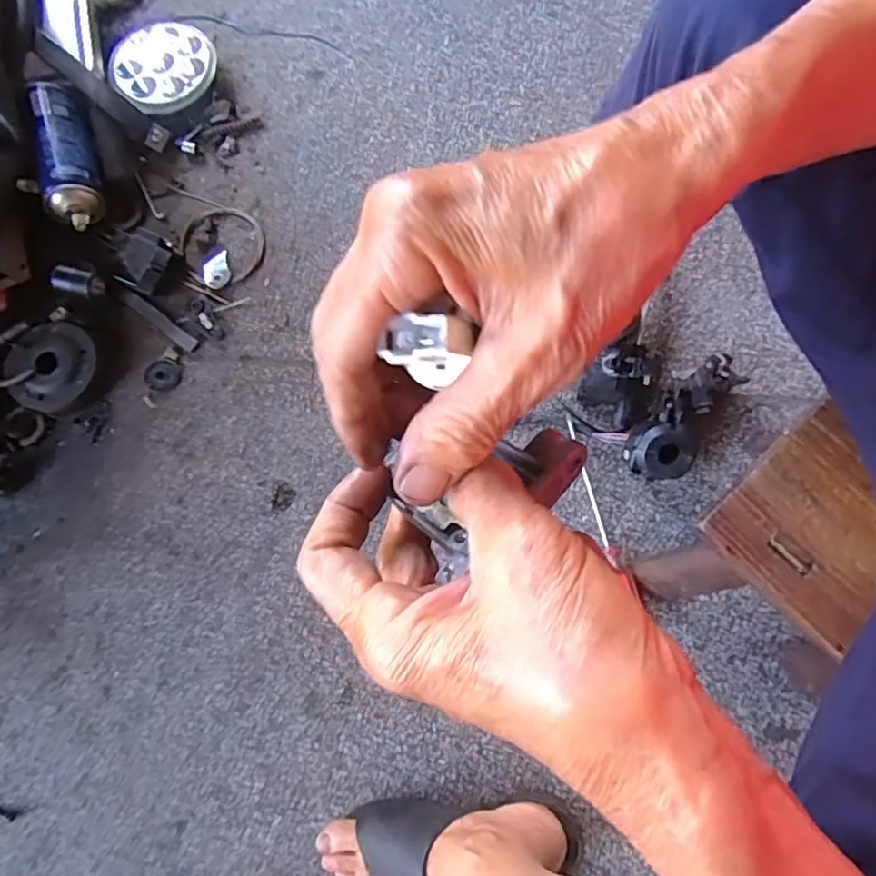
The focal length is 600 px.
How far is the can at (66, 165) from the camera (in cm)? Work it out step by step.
Endpoints: (56, 81), (75, 230)
Physical span ≈ 17.8 cm
Span in the image = √((75 - 56)² + (230 - 81)²) = 150 px
Depth = focal length · physical span / span in the image = 600 · 17.8 / 150 = 71.2 cm
